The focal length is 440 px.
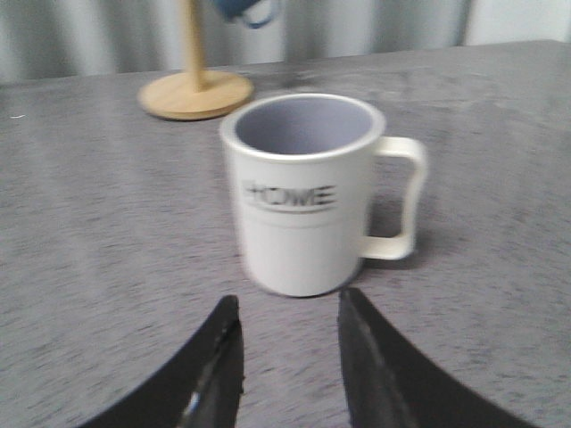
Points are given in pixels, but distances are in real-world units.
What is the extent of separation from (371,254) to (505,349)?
3.43 inches

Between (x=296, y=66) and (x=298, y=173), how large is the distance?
1.484 feet

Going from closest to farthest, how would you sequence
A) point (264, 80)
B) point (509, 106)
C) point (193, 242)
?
point (193, 242), point (509, 106), point (264, 80)

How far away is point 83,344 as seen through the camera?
0.801 feet

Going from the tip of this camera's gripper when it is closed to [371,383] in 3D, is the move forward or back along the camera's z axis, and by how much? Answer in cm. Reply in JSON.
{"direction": "back", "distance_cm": 3.7}

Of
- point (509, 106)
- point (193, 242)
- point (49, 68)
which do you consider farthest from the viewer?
point (49, 68)

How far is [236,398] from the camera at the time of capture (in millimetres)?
98

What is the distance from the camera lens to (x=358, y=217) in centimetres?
24.6

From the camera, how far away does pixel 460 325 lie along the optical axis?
0.244 m

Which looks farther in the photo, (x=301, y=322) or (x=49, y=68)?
(x=49, y=68)

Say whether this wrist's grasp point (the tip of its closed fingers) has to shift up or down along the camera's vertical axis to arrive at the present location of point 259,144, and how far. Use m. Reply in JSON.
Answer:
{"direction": "up", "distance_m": 0.068}

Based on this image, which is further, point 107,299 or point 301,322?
point 107,299

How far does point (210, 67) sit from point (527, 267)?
0.536 m

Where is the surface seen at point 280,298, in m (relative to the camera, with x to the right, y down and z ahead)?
(-0.001, 0.057, 0.267)

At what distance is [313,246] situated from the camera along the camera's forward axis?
0.242m

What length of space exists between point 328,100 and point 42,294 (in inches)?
8.48

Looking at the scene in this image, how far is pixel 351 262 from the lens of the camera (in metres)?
0.265

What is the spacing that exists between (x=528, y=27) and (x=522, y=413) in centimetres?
64.0

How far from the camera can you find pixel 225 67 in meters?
0.653

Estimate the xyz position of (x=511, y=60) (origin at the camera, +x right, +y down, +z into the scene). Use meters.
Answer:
(0.311, -0.195, 0.603)

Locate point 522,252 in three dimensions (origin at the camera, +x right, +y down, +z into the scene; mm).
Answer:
(156, 32, 289)

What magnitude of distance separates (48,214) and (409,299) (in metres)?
0.279

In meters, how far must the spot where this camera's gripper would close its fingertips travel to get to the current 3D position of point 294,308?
0.146

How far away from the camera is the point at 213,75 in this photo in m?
0.569

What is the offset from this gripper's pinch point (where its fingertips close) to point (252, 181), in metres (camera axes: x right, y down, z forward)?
(-0.018, -0.043, 0.108)

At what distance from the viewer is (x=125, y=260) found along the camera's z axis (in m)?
0.300

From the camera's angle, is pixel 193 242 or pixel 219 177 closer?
pixel 193 242
